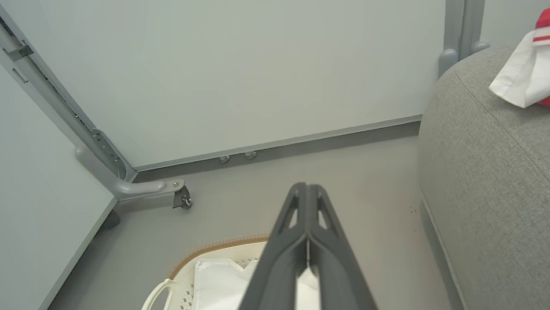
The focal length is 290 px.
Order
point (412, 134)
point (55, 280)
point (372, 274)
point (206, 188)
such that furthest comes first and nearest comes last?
1. point (206, 188)
2. point (412, 134)
3. point (55, 280)
4. point (372, 274)

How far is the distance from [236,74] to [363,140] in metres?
0.402

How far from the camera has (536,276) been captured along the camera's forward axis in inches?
7.68

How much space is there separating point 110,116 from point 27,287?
454 millimetres

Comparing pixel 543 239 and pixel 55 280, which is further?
pixel 55 280

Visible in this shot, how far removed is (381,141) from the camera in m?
0.794

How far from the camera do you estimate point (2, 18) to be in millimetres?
671

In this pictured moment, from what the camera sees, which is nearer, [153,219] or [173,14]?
[173,14]

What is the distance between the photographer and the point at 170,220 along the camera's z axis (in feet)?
2.698

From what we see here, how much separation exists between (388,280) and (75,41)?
34.26 inches

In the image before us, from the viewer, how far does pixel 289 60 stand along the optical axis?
2.213ft

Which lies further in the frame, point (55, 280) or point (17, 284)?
point (55, 280)

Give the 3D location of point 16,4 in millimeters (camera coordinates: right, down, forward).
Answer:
(-581, -337, 663)

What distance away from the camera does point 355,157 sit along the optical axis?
781 mm

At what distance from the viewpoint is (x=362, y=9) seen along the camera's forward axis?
0.589 meters

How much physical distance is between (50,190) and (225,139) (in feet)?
1.406

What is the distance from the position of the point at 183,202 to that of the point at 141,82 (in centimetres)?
33.2

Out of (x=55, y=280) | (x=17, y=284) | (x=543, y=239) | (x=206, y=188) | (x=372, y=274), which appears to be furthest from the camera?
(x=206, y=188)

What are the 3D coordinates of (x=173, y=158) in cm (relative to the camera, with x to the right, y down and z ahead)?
(-31.3, 1.1, 90.7)

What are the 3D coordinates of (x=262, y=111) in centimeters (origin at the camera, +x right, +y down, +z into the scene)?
(-3.1, -11.6, 76.8)

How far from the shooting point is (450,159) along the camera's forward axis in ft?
1.085

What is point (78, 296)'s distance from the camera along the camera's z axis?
28.10 inches

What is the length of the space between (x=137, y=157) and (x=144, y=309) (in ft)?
1.944
